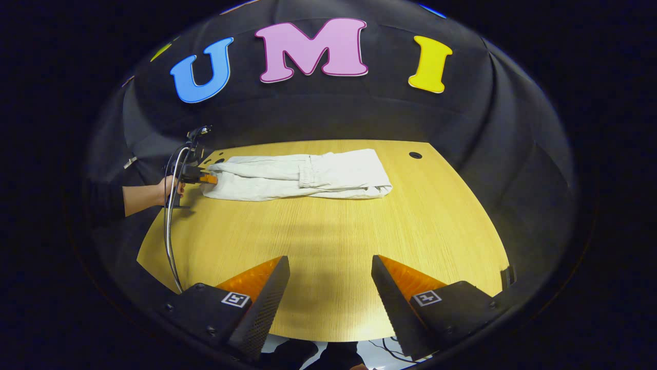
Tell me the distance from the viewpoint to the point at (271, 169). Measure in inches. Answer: Its depth is about 21.2 inches.
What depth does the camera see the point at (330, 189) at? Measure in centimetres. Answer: The camera is 46.1 centimetres from the point at (330, 189).
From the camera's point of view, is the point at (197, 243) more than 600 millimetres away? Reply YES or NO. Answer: NO.
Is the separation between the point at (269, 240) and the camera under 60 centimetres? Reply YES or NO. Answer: YES.
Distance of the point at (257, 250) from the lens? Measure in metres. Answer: Close to 0.331 metres.
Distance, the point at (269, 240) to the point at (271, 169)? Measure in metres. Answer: ~0.290 metres
